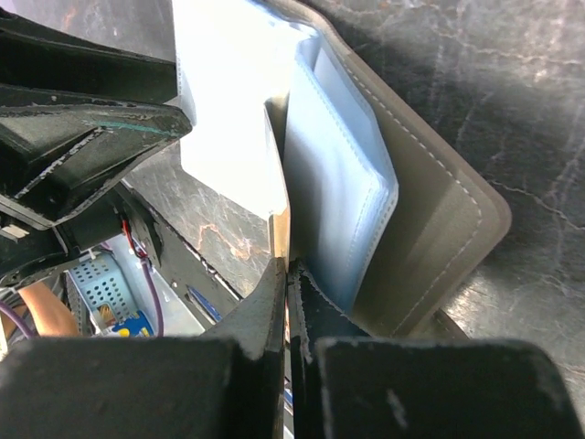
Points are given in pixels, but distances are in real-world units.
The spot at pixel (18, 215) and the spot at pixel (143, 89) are 82 mm apart.
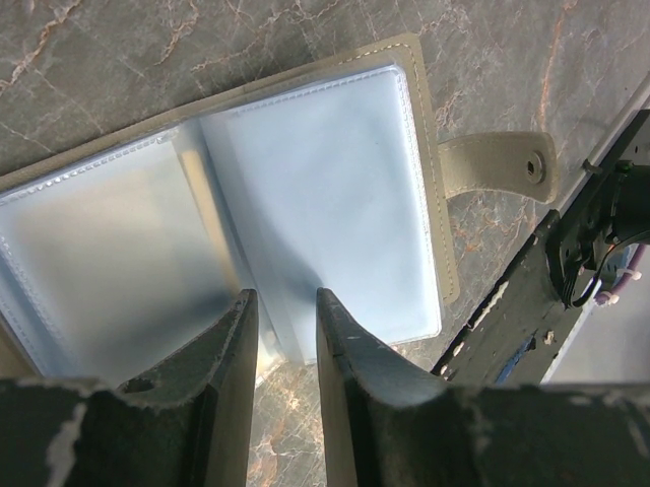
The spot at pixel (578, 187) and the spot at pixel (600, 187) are 20 mm apart.
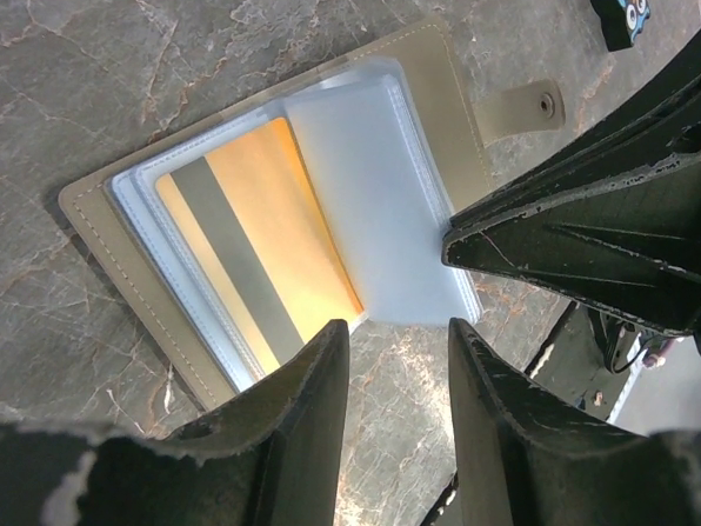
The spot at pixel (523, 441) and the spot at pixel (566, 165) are 103 mm apart.
